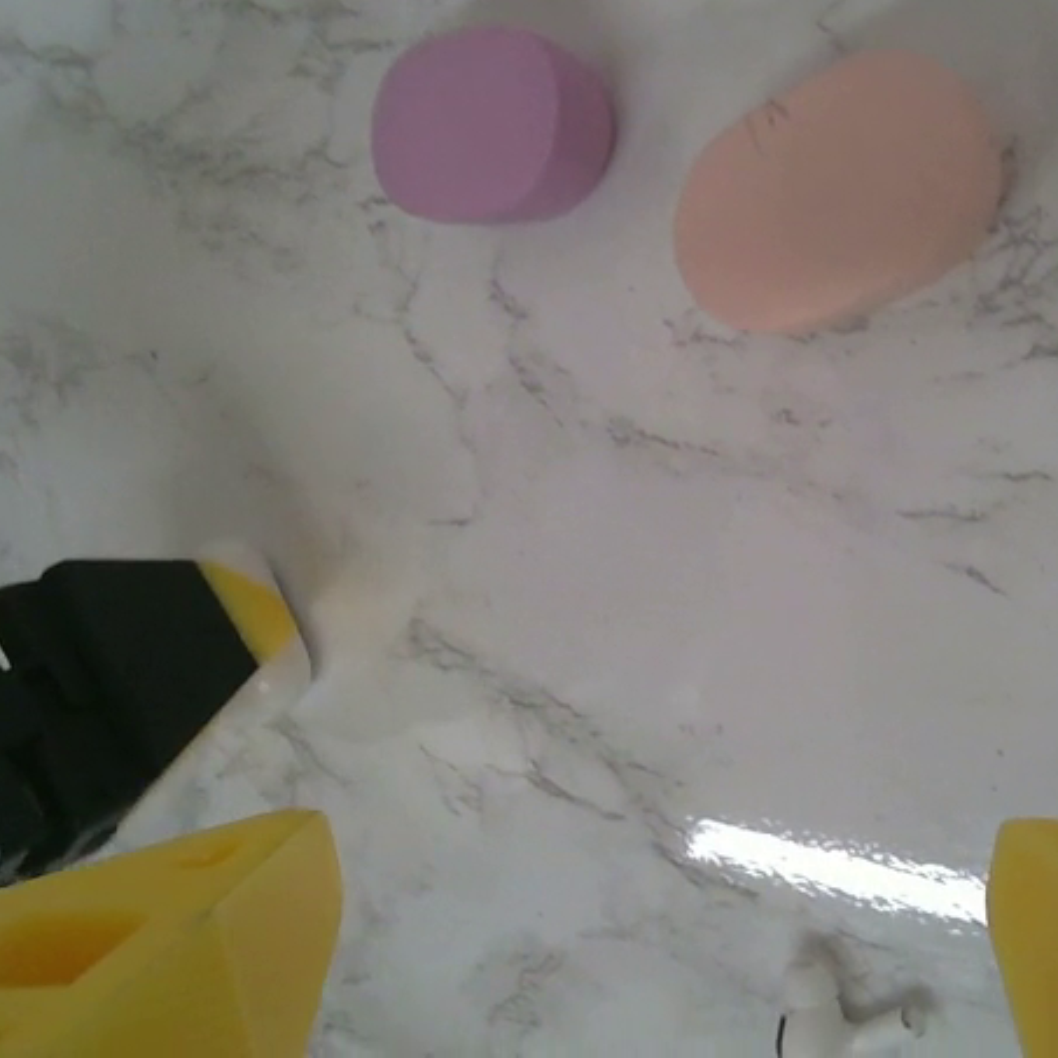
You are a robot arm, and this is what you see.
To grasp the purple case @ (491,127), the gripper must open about 4.1 centimeters.
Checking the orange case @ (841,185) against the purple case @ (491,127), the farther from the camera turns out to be the purple case.
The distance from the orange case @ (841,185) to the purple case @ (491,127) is 8.5 centimeters.
